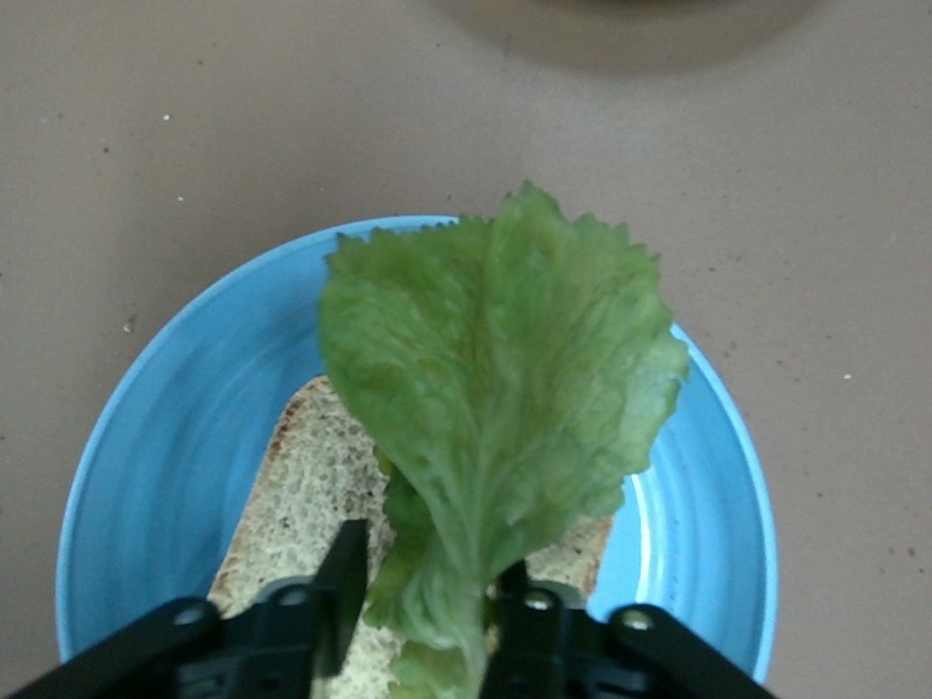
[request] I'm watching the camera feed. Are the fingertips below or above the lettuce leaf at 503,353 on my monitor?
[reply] below
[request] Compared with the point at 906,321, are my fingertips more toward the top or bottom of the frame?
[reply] bottom
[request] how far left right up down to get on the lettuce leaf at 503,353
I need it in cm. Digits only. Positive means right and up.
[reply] 1.8, 6.4
